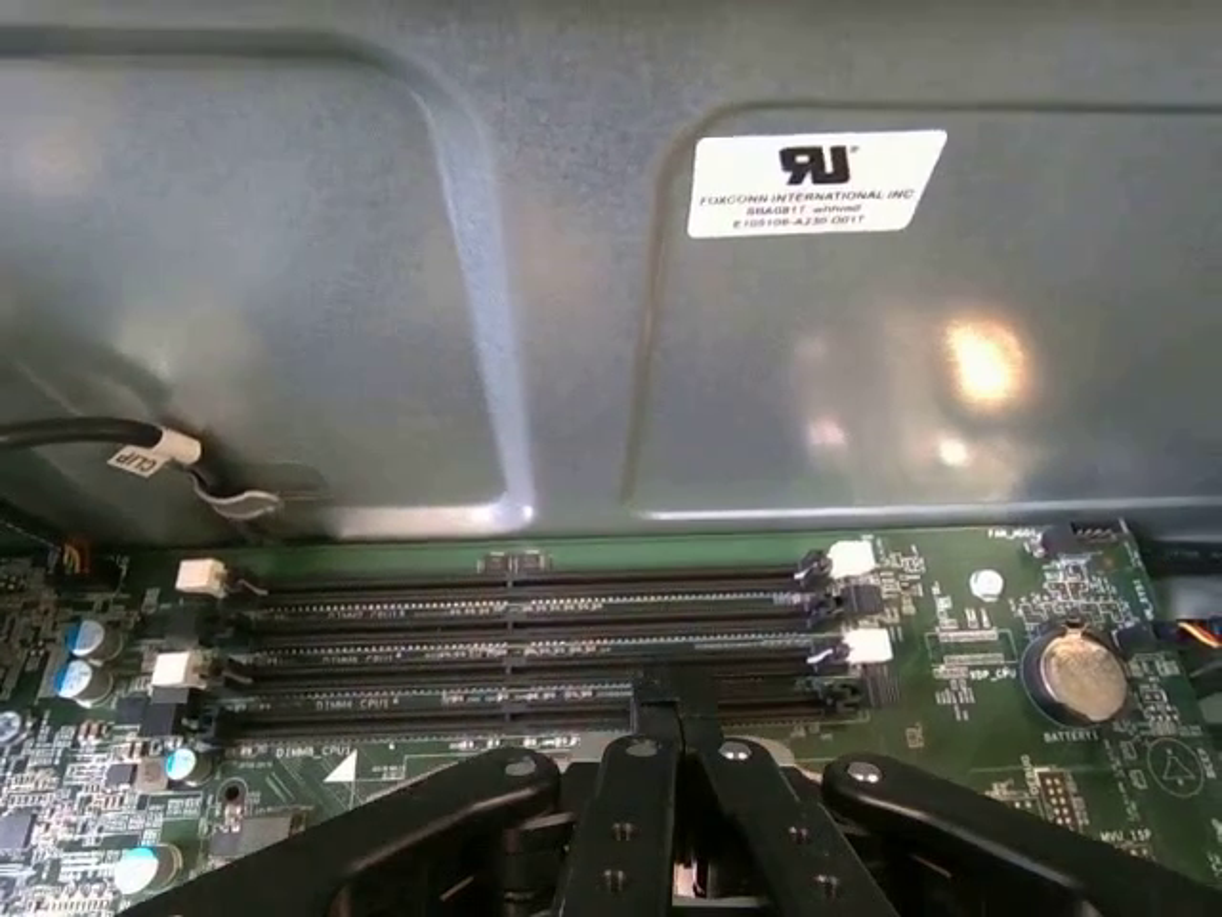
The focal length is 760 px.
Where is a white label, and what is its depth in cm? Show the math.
Location: (799, 182)
Edge pixels: (694, 188), (927, 180)
Apparent size = √((927 - 694)² + (188 - 180)²) = 233 px
True size ≈ 3.0 cm
Depth = focal length × true size / apparent size = 760 × 3.0 / 233 = 9.8 cm
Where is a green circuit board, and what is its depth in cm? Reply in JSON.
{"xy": [1131, 782], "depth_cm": 16.9}
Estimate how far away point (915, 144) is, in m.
0.089
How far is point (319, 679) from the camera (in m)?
0.171
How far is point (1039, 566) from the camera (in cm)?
19.1
